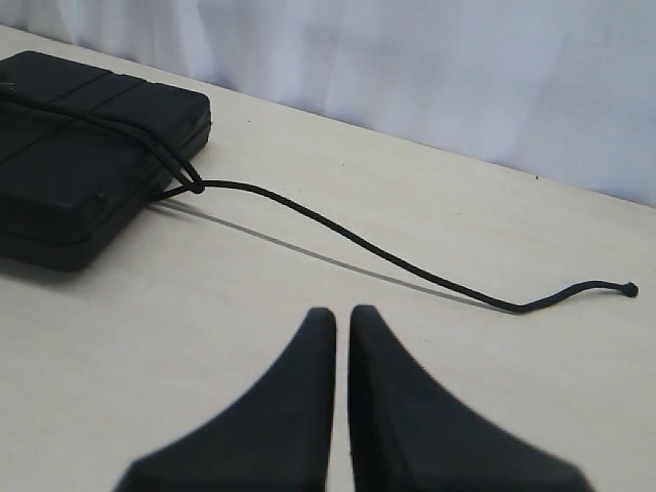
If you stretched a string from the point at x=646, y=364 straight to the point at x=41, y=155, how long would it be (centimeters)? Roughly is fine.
That's roughly 50 cm.
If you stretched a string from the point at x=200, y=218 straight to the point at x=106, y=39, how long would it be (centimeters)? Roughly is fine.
That's roughly 45 cm.
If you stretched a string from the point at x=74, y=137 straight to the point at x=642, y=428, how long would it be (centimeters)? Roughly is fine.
That's roughly 48 cm.
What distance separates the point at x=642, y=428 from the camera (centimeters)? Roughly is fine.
Approximately 36 cm.
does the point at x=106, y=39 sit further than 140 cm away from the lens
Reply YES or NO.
NO.
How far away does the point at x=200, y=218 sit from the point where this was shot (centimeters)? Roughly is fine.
46 cm from the camera.
